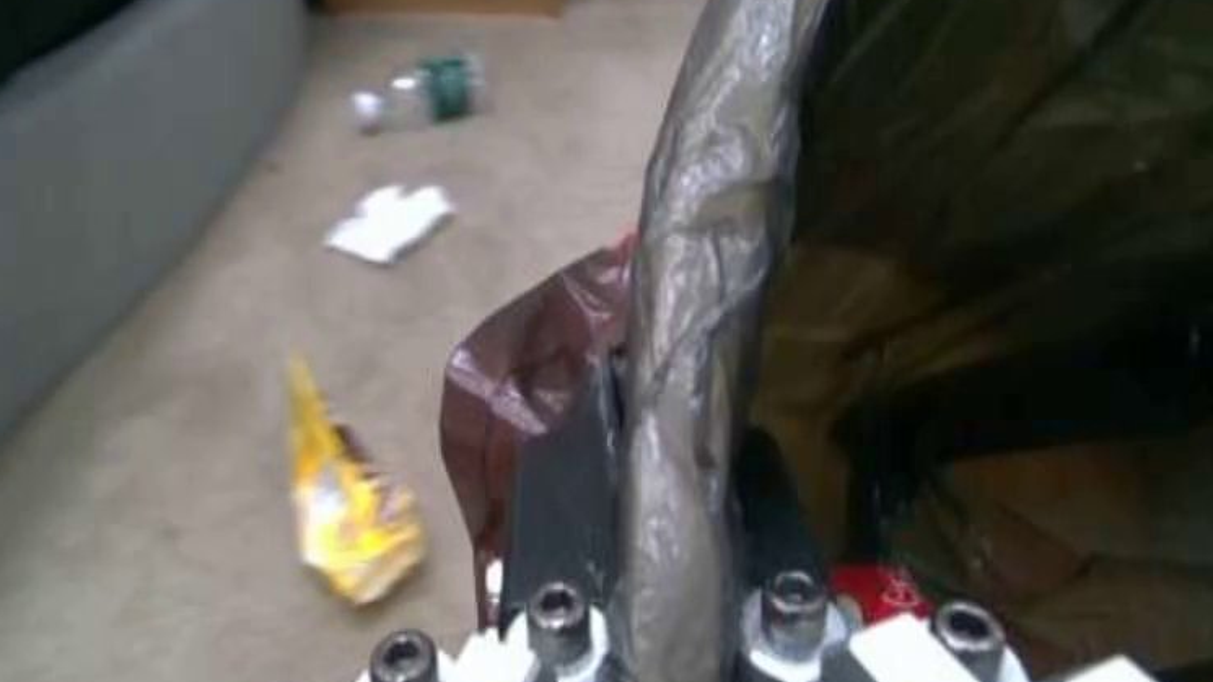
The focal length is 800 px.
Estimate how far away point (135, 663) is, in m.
0.53
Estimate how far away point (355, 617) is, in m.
0.56
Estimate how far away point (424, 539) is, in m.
0.60
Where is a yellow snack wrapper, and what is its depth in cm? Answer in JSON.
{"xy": [360, 521], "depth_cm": 57.4}
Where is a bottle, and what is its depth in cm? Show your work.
Position in the image: (442, 90)
Opposite edges: (354, 110), (482, 78)
Span in pixels = √((482 − 354)² + (110 − 78)²) = 132 px
Physical span ≈ 17.2 cm
Distance = focal length × physical span ÷ span in pixels = 800 × 17.2 ÷ 132 = 104.2 cm
